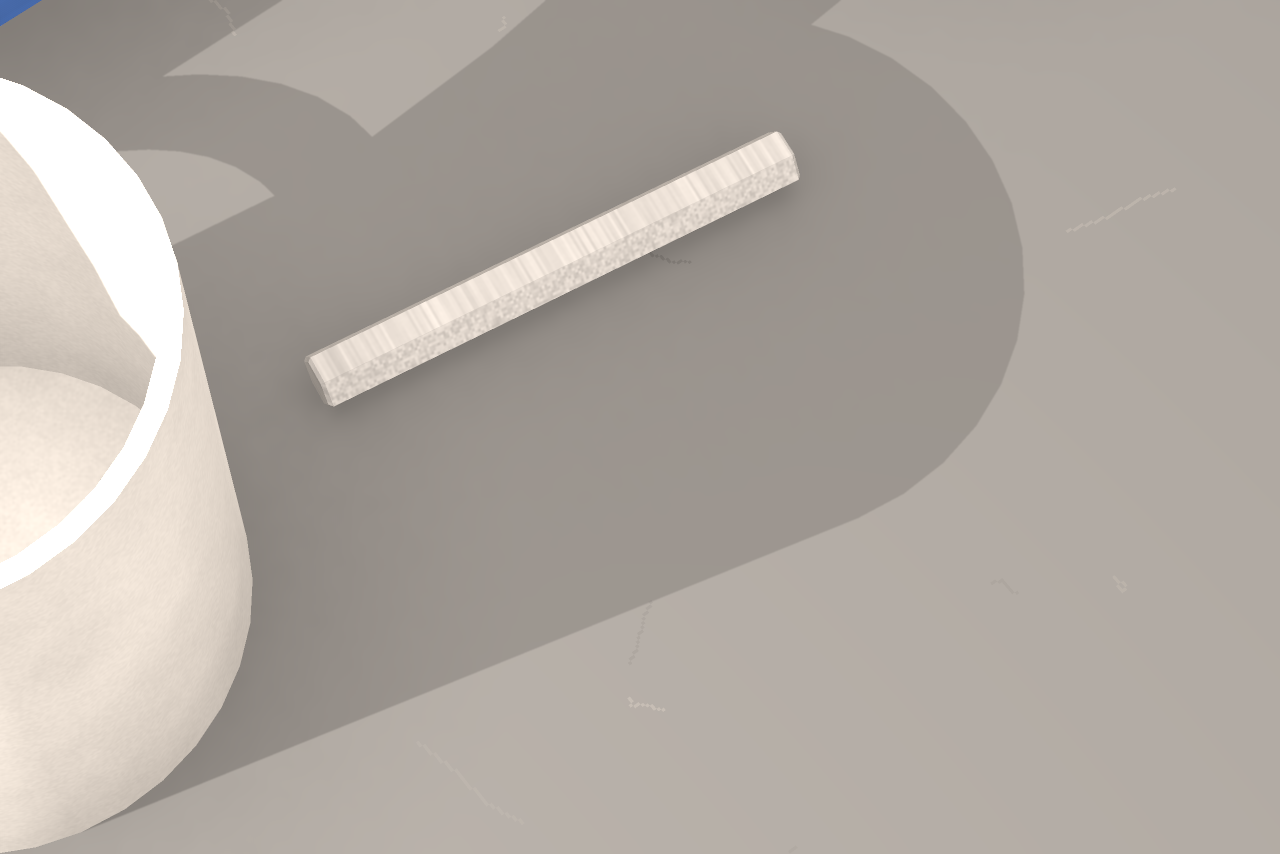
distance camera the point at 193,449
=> About 0.461 meters
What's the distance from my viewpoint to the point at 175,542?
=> About 0.465 meters
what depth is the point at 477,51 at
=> About 0.562 meters
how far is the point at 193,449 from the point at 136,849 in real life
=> About 0.076 meters
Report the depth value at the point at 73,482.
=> About 0.528 meters
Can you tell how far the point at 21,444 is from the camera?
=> About 0.531 meters
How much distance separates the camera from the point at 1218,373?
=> About 0.540 meters
